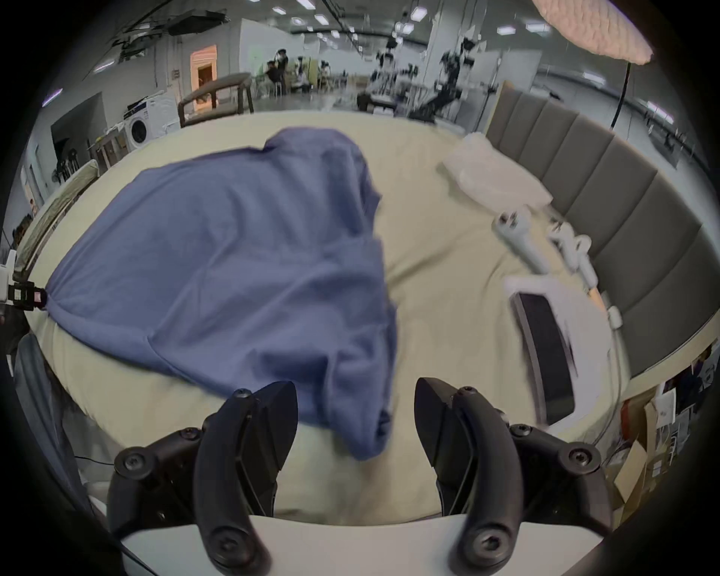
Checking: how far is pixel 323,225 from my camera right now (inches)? Roughly 9.8 inches from the viewpoint.
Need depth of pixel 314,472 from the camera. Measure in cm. 11.0 centimeters.
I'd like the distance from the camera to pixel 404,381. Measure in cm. The depth is 15.9 centimeters.
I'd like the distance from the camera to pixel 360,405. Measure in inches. 4.8 inches, roughly.
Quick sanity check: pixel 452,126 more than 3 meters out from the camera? no
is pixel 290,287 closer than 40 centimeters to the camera yes
